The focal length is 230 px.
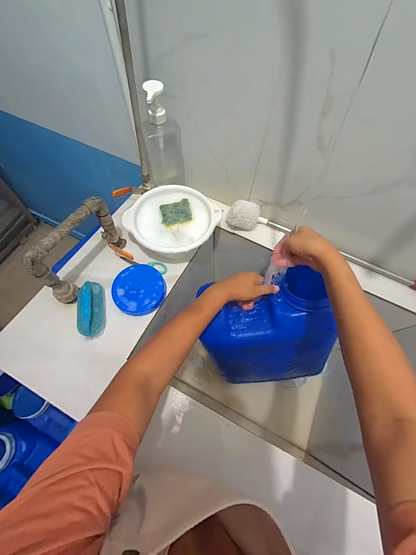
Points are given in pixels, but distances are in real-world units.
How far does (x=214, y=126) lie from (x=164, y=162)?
15.6 centimetres

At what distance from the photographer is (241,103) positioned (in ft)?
1.544

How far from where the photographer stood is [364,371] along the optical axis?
0.917 feet

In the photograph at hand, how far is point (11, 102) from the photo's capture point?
897 mm

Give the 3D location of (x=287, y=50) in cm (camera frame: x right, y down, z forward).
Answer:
(12.9, -36.5, 37.1)

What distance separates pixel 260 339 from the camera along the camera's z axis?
0.503 meters

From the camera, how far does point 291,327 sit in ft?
1.578

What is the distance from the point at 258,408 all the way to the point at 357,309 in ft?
2.223

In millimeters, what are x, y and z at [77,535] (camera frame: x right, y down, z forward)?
(-93, 184, 165)

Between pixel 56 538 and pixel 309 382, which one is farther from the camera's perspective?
pixel 309 382

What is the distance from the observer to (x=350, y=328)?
1.001 ft

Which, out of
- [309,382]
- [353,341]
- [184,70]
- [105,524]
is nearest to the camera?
[105,524]

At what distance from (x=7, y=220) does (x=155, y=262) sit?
155.8 centimetres

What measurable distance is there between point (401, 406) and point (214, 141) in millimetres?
587

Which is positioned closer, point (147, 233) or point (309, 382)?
point (147, 233)

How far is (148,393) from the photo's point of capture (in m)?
0.303

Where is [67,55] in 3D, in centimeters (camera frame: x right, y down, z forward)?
(-35.8, -56.5, 58.8)

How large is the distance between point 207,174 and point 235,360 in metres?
0.503

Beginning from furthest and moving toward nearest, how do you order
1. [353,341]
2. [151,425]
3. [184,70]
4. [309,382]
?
[309,382] → [184,70] → [151,425] → [353,341]

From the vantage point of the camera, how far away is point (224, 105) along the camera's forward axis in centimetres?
48.8

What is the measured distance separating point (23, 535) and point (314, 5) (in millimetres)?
630

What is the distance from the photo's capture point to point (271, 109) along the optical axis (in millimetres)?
446

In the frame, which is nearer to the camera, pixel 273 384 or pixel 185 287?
pixel 185 287
